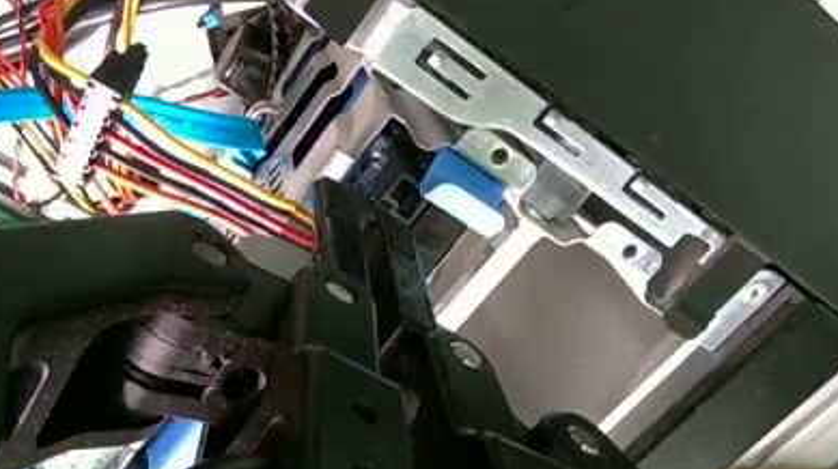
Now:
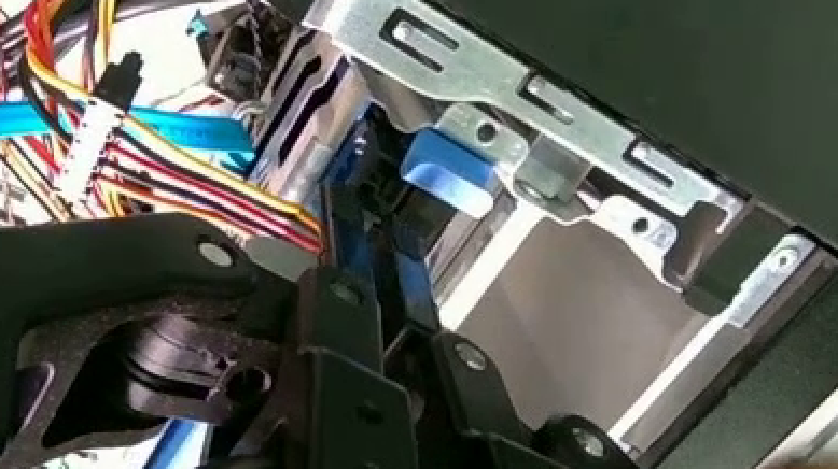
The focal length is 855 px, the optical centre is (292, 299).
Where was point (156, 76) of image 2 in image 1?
[161, 68]
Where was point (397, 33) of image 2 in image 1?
[432, 61]
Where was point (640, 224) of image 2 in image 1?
[630, 250]
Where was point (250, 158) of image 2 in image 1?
[261, 156]
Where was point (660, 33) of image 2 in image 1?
[667, 81]
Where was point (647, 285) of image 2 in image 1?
[630, 306]
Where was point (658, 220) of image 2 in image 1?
[646, 248]
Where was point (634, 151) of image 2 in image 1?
[633, 185]
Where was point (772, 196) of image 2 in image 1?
[751, 235]
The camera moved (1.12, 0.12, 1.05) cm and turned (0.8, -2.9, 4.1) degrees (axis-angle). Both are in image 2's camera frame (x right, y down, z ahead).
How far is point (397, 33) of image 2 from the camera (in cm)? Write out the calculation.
Same point in image 1: (432, 61)
Lens distortion: small
With the camera's turn undone = (432, 61) rotated by (-0.8, 2.9, -4.1) degrees = (459, 61)
Disparity in x = 459 − 397 = 62 px
Pixels from centre = 459 − 292 = 167 px
Depth = (focal length × move right − pixels from centre × move ahead) ÷ disparity = (855 × 1.12 − 167 × 1.05) ÷ 62 = (957.6 − 175.35) ÷ 62 = 782.25 ÷ 62 = 12.6 cm
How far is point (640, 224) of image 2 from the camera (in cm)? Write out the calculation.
Same point in image 1: (630, 250)
Lens distortion: small
With the camera's turn undone = (630, 250) rotated by (-0.8, 2.9, -4.1) degrees = (677, 235)
Disparity in x = 677 − 640 = 37 px
Pixels from centre = 677 − 292 = 385 px
Depth = (focal length × move right − pixels from centre × move ahead) ÷ disparity = (855 × 1.12 − 385 × 1.05) ÷ 37 = (957.6 − 404.25) ÷ 37 = 553.35 ÷ 37 = 15.0 cm
